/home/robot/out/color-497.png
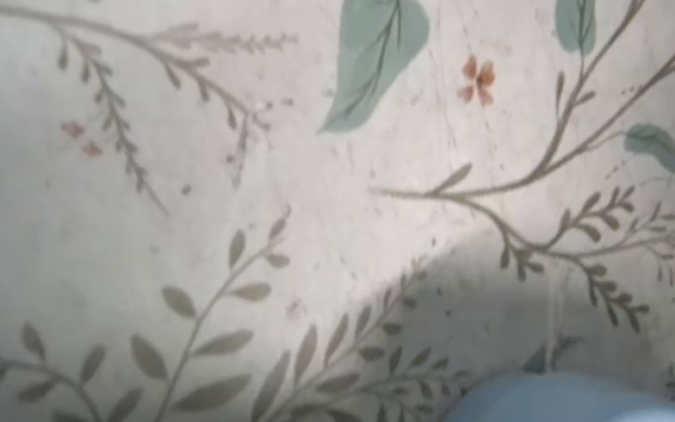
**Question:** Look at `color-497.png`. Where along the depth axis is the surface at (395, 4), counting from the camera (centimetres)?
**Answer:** 11.7

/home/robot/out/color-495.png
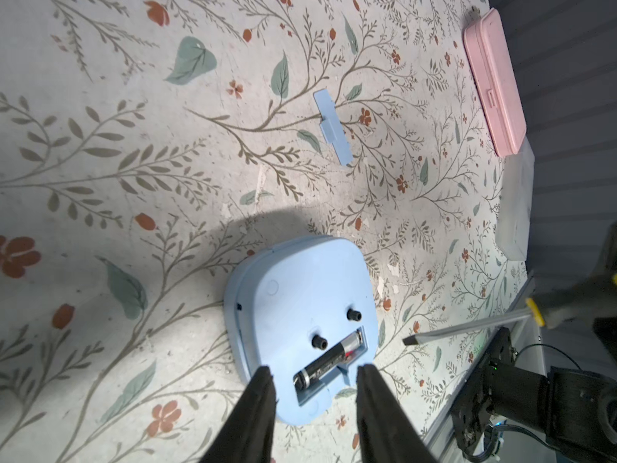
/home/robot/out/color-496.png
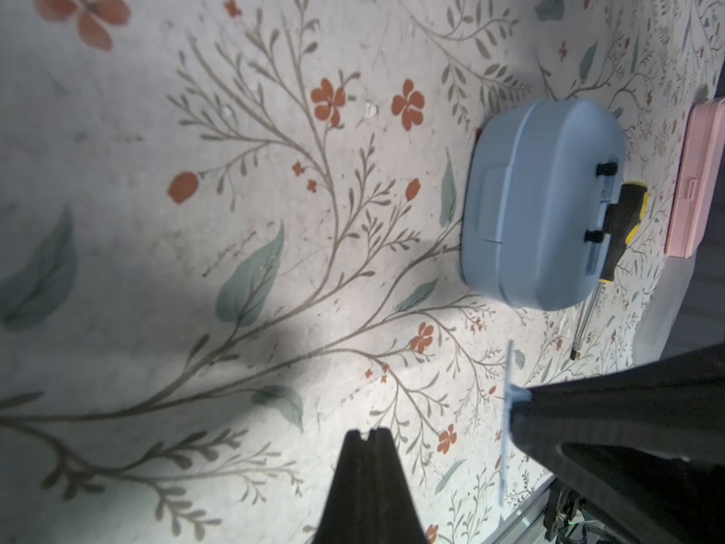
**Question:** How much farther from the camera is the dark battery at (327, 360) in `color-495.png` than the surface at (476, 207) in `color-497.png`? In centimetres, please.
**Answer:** 2.3

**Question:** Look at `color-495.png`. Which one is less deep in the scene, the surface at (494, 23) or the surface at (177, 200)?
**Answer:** surface at (177, 200)

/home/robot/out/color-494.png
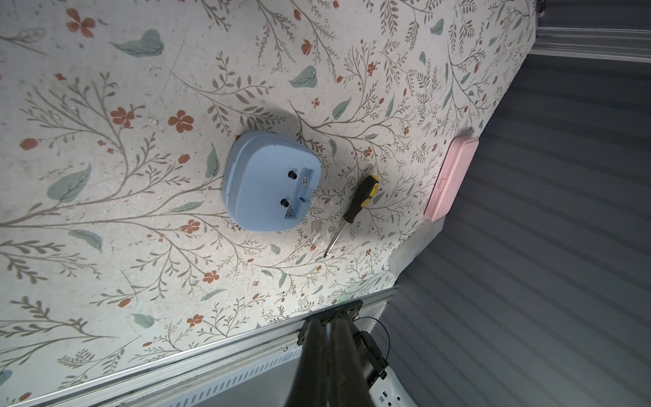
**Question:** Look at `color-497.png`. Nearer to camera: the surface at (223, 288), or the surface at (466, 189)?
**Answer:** surface at (223, 288)

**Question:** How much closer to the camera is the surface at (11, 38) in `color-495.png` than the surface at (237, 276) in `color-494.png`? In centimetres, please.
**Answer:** 18.6

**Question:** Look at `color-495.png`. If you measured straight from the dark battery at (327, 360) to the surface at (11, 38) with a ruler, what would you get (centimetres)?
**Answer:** 19.8

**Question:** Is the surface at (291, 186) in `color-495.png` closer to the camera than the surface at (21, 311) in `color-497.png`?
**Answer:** nope

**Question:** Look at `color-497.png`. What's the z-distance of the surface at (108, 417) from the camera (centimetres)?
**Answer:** 9.4

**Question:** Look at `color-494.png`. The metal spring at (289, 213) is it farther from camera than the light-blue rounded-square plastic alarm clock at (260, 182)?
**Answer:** yep

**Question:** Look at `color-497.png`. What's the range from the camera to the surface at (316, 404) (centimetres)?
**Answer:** 10.9

